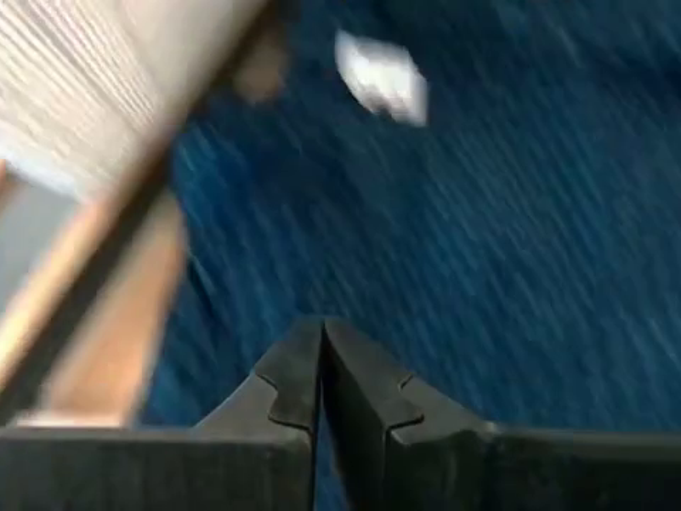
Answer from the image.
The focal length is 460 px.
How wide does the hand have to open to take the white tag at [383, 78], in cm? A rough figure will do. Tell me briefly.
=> Something like 6 cm.
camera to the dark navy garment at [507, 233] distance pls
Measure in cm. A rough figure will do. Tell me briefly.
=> 26 cm.
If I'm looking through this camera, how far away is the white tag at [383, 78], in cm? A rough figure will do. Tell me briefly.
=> Roughly 28 cm from the viewpoint.
